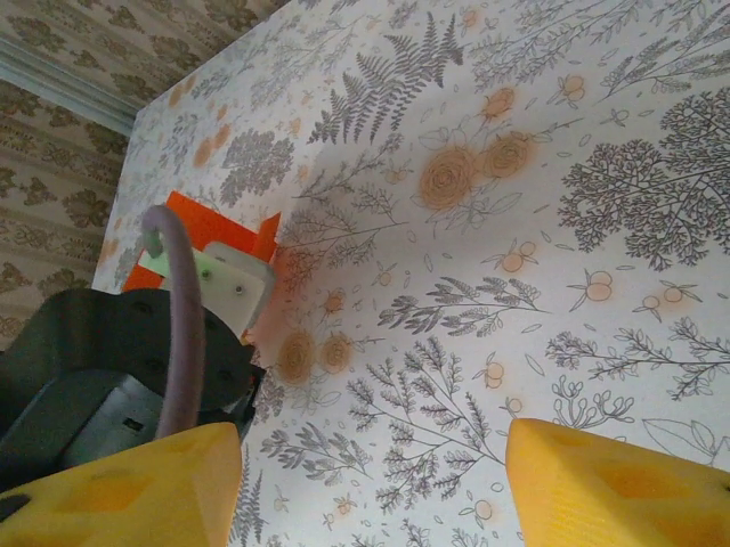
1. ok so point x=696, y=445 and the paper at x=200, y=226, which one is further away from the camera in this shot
The paper at x=200, y=226 lies farther out.
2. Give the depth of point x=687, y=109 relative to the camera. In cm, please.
Maybe 21cm.
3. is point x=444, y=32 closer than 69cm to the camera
yes
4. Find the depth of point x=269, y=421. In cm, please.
Point x=269, y=421 sits about 34cm away.
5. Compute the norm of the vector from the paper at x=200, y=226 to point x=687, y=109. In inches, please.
~13in
